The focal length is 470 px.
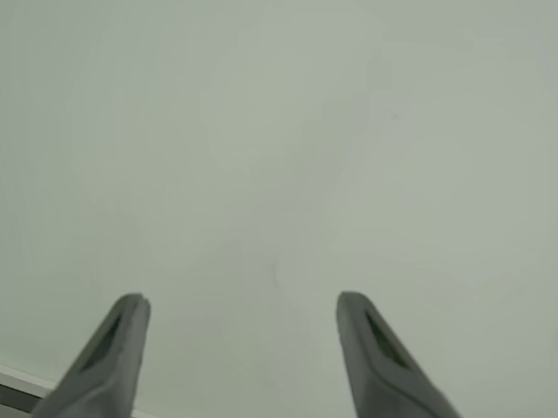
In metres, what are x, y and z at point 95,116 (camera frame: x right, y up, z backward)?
(-0.218, 0.110, -0.547)

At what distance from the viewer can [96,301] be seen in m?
0.61

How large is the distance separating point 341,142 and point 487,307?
1.040 ft

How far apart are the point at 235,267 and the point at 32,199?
0.28 metres

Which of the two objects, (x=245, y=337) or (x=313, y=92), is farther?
(x=245, y=337)

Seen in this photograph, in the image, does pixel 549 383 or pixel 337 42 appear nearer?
pixel 337 42

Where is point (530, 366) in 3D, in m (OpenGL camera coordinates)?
(0.377, -0.236, -0.699)

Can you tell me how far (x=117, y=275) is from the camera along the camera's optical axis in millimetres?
606

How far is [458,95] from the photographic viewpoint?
57.8cm

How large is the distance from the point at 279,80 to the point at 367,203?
0.19m

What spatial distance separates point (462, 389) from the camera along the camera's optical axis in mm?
703

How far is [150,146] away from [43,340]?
0.33 metres

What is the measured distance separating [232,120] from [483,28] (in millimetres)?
296

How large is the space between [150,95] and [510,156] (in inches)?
17.36

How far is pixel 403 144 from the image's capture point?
58.9 centimetres

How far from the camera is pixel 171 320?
0.63 meters

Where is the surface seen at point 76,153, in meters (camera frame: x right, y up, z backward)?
(-0.248, 0.069, -0.556)

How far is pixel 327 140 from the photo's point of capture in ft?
1.90

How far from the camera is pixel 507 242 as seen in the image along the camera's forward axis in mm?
636

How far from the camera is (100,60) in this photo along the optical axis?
53.2 cm

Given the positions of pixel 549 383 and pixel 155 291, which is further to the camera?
pixel 549 383
